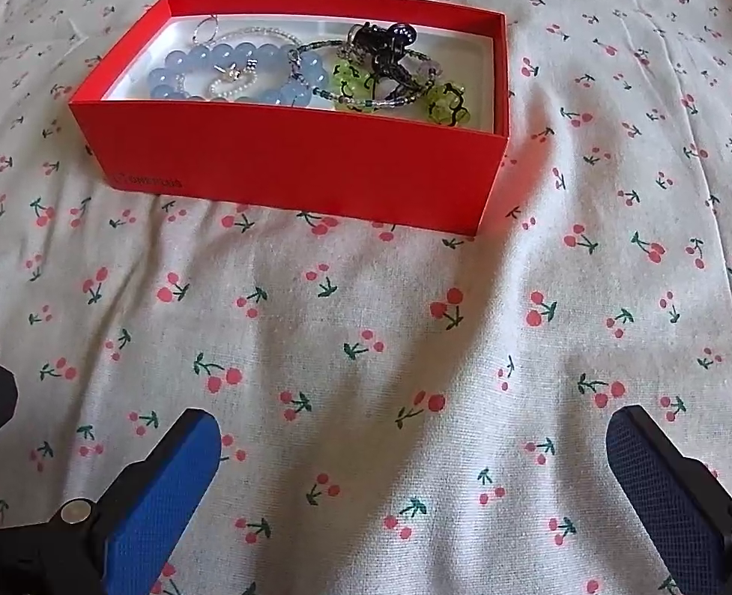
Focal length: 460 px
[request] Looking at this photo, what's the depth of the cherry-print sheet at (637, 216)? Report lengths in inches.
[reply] about 7.5 inches
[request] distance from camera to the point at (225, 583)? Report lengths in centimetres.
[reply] about 13.2 centimetres
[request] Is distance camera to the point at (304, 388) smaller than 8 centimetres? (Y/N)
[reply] N
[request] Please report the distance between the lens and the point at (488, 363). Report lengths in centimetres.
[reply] about 15.2 centimetres
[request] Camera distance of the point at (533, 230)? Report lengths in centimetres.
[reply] about 18.0 centimetres
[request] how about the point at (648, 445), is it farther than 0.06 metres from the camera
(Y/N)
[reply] Y
